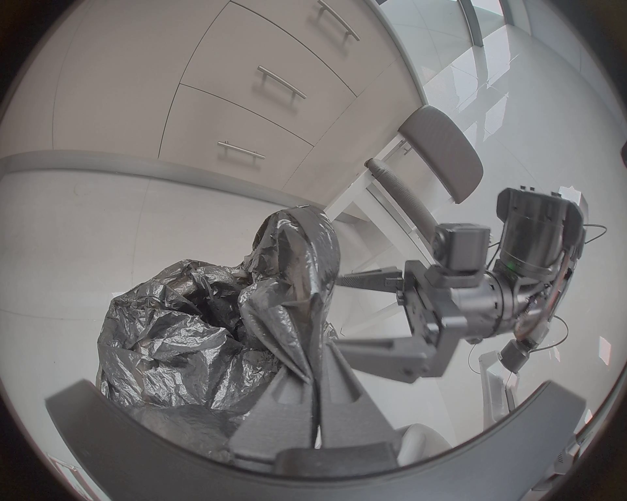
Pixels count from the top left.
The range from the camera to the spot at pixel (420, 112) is 17.3 inches.
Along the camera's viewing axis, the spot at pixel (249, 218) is 24.9 inches out.
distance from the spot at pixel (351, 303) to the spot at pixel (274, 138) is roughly 28.0 inches
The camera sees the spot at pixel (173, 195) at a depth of 17.6 inches.
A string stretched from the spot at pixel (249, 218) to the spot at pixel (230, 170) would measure 7.7 inches.
